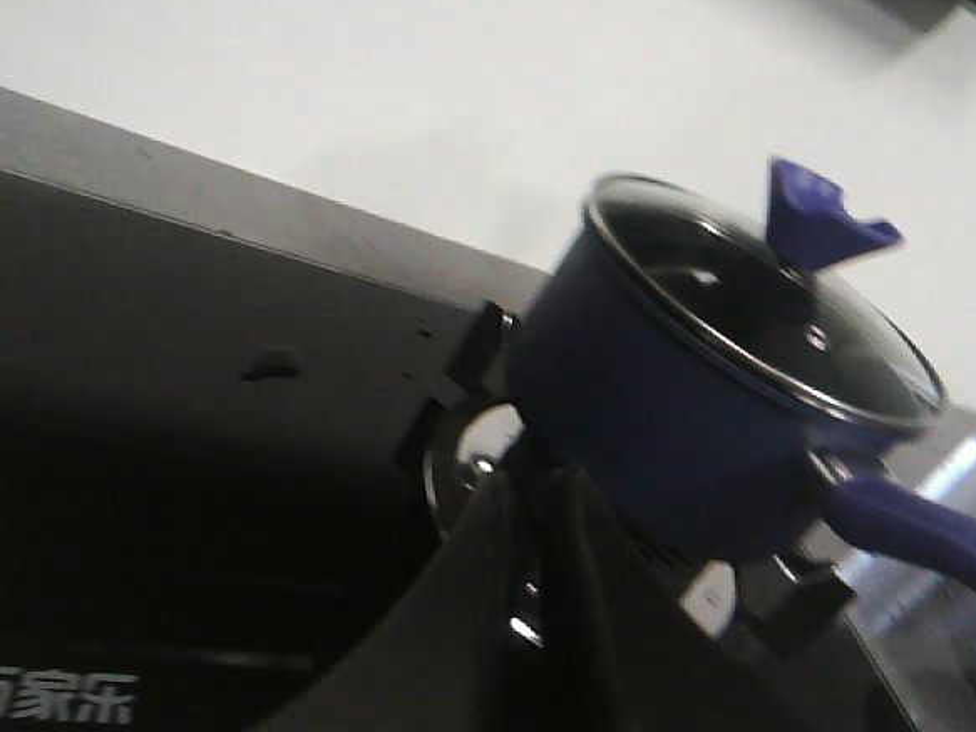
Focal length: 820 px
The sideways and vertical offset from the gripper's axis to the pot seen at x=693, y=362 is 5.6 cm right and 4.7 cm down.
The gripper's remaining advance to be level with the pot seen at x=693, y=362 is 15.6 cm.
